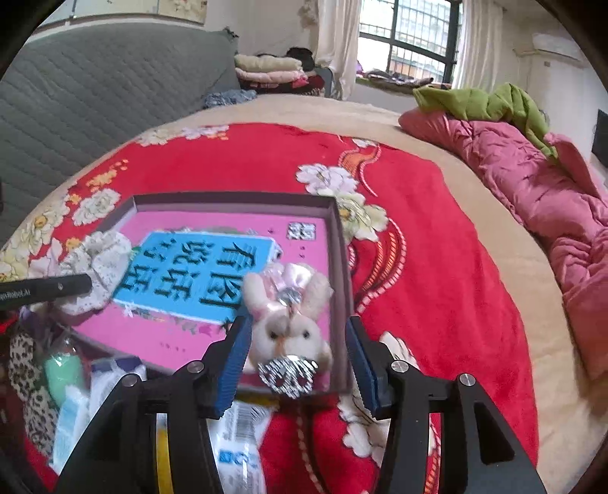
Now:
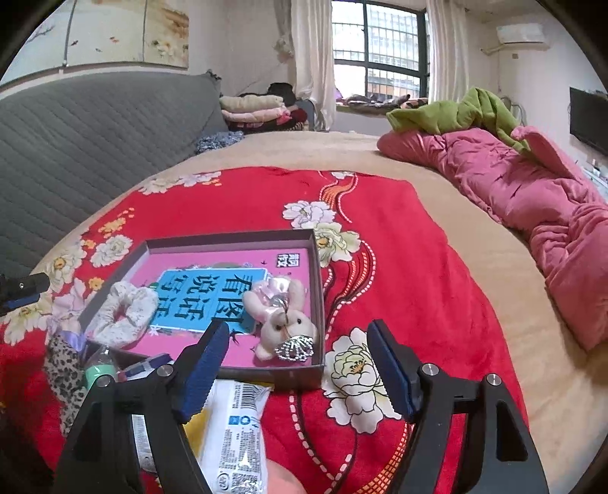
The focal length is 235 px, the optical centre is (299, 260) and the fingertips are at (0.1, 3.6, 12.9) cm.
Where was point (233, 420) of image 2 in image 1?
[224, 456]
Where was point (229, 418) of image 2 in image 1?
[220, 454]
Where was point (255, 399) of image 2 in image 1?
[254, 426]
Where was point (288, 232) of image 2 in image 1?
[303, 198]
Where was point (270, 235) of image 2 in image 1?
[281, 198]
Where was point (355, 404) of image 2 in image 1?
[381, 434]
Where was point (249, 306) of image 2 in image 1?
[250, 293]
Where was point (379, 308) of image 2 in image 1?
[410, 307]
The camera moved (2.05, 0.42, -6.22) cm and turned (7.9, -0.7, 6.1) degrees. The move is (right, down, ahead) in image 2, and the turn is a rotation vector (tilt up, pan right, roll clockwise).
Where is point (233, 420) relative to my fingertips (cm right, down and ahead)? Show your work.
Same point in image 1: (224, 456)
Lens distortion: too large to triangulate
Estimated depth: about 13.4 cm
Right of the camera: about -4.7 cm
Down from the camera: about 11.3 cm
Offset = (right, down, depth) - fingertips = (-4.7, 11.3, 13.4) - (0.1, 3.6, 12.9) = (-4.8, 7.7, 0.5) cm
Between the fingers? no
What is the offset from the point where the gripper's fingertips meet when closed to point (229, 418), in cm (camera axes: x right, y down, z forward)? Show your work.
Same point in image 1: (220, 454)
Lens distortion: too large to triangulate
Estimated depth: about 13.5 cm
Right of the camera: about -5.0 cm
Down from the camera: about 11.3 cm
Offset = (right, down, depth) - fingertips = (-5.0, 11.3, 13.5) - (0.1, 3.6, 12.9) = (-5.1, 7.7, 0.6) cm
Between the fingers? no
